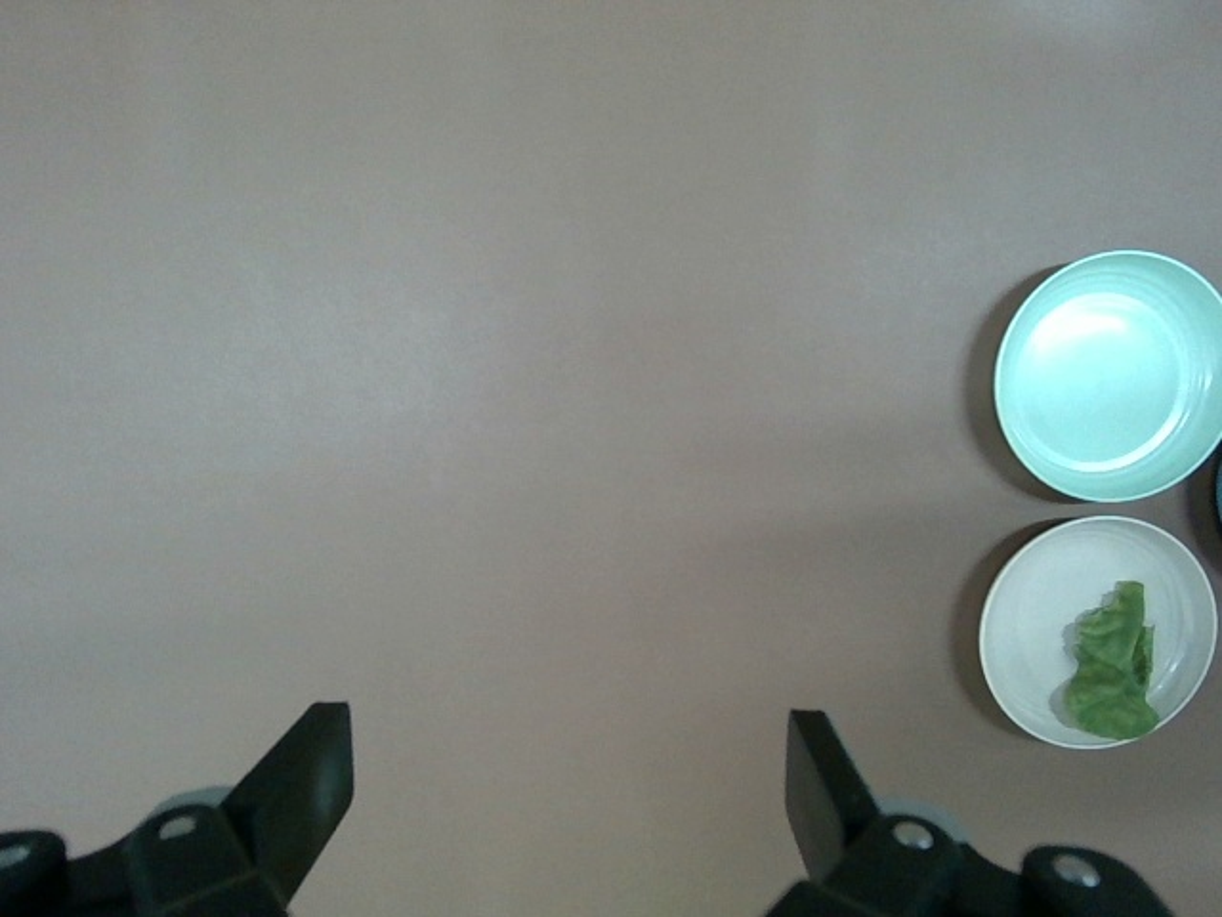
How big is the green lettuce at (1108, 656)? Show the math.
Real size ~ 10.8 cm
Opposite edges: (1105, 606), (1113, 737)
Apparent size = sqrt((1113 - 1105)**2 + (737 - 606)**2) = 131 px
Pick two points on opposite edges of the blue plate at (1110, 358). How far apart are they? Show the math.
Real size ~ 19.8 cm
Opposite edges: (1108, 253), (1108, 501)
Apparent size = 501 - 253 = 248 px
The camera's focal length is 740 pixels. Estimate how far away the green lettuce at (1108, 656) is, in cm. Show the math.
Depth = focal length * real size / apparent size = 740 * 10.8 / 131 = 61.0 cm
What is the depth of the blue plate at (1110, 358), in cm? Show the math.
Depth = focal length * real size / apparent size = 740 * 19.8 / 248 = 59.1 cm
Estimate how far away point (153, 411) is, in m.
0.59
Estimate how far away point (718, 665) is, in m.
0.62
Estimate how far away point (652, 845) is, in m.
0.64
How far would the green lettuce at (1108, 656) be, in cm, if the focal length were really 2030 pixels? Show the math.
Depth = focal length * real size / apparent size = 2030 * 10.8 / 131 = 167.4 cm
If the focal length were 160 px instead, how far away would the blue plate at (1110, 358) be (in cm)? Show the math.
Depth = focal length * real size / apparent size = 160 * 19.8 / 248 = 12.8 cm
